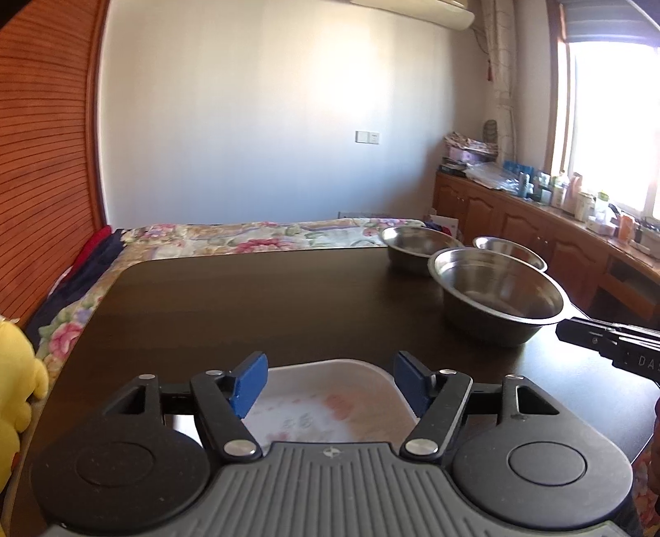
Point to a white tray.
x=330, y=407
So how far is the spot at x=81, y=203 from the spot at x=89, y=145? In metres, please. No need to be exact. Tell me briefly.
Just about 0.2 meters.
